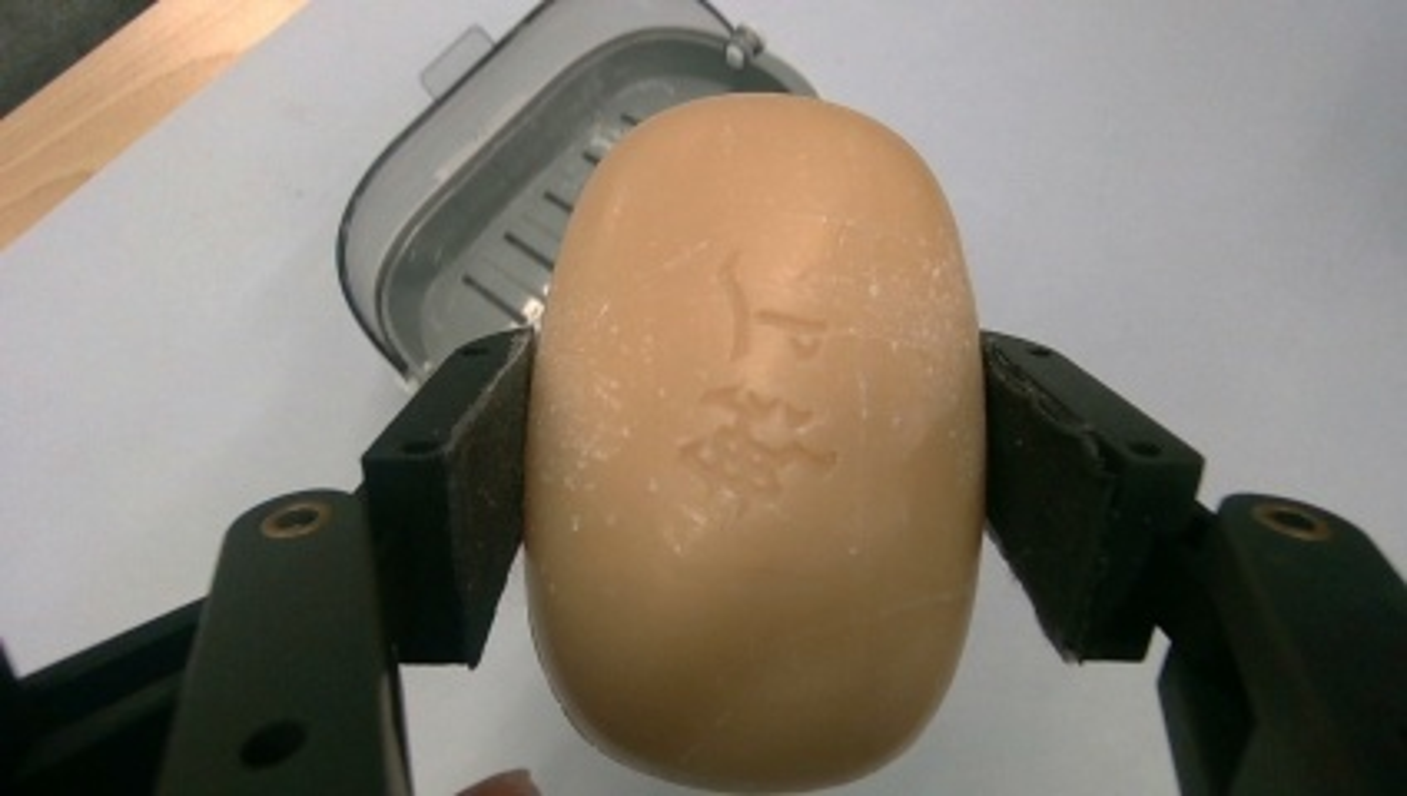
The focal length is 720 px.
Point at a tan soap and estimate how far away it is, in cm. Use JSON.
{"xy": [754, 412], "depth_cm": 8.0}
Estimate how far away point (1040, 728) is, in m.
0.196
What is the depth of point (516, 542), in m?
0.093
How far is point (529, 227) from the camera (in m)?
0.198
